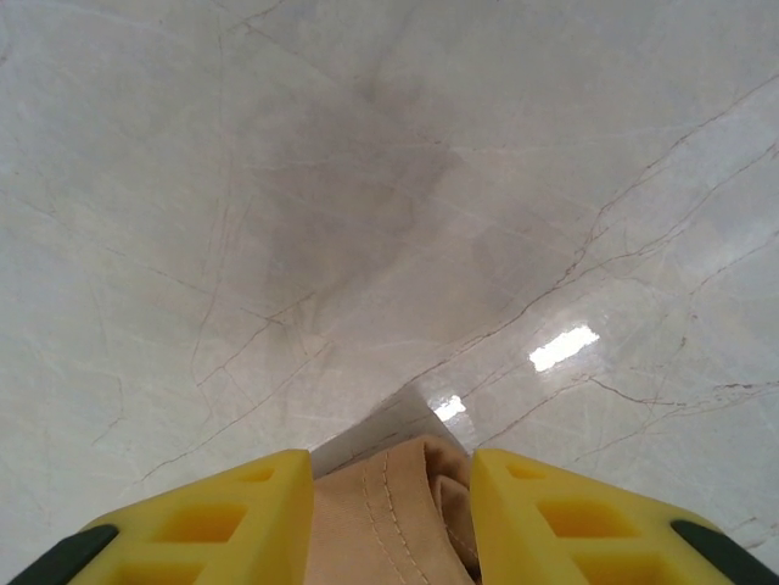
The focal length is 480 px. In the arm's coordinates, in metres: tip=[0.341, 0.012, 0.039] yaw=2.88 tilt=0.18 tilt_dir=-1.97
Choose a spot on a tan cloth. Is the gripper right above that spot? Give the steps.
Tan cloth: at (391, 524)
Going straight down, the gripper lands at: (387, 400)
Error right in the image ≈ 0.000 m
Error up in the image ≈ -0.016 m
Image right, in the arm's axes = (cos(yaw), sin(yaw)) = (cos(2.88), sin(2.88)) = (-0.966, 0.259)
Image up, in the arm's axes = (-sin(yaw), cos(yaw)) = (-0.259, -0.966)
Move = error right × image right + error up × image up = 0.000 × (-0.966, 0.259) + (-0.016) × (-0.259, -0.966) = (0.004, 0.015) m
Goal = tip + move = (0.341, 0.012) + (0.004, 0.015) = (0.345, 0.027) m
Length of the move = √(0.004² + 0.015²) = 0.016 m
Lined up (within 0.02 m)? 0.016 < 0.02, so yes
